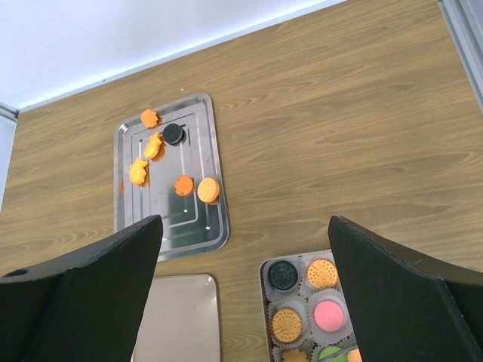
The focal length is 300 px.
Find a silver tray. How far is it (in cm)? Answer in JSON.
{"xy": [195, 225], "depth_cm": 58.4}
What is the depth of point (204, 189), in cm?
57.9
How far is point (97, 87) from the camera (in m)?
0.791
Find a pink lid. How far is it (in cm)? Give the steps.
Location: (327, 313)
Edge pixels: (319, 326), (339, 306)
Size in pixels = √((339 - 319)² + (326 - 306)²) = 28 px
Actual size ≈ 4.4 cm
Depth = focal length × actual size / size in pixels = 300 × 4.4 / 28 = 47.1 cm
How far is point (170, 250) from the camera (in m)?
0.586
